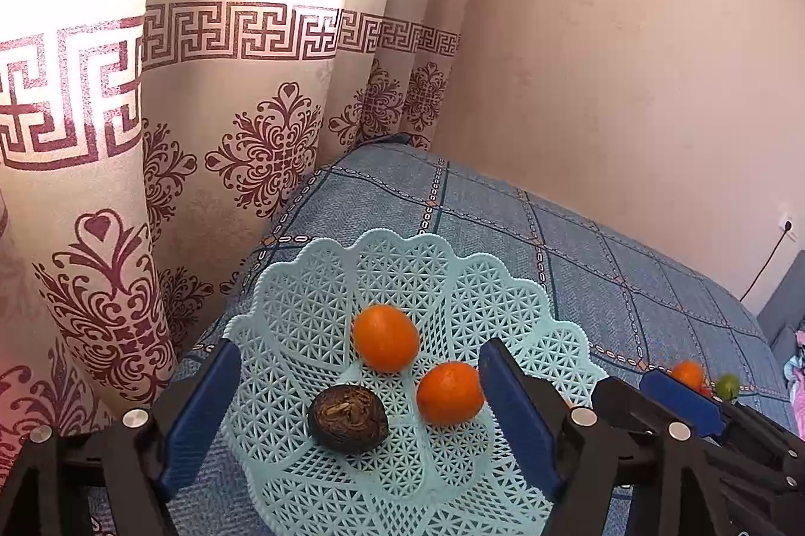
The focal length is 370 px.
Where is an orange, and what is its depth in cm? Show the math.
Pixel: (385, 335)
Opposite edges: (365, 308), (404, 367)
Apparent size = sqrt((404 - 365)^2 + (367 - 308)^2) = 71 px
Physical size ≈ 4.2 cm
Distance = focal length * physical size / apparent size = 370 * 4.2 / 71 = 21.9 cm
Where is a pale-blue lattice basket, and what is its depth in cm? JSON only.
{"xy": [435, 514], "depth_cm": 14.8}
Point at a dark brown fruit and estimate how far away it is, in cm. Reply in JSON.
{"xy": [346, 415], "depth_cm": 16.3}
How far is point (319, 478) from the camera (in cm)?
15.2
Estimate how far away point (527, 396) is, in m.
0.077
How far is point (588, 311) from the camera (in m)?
0.299
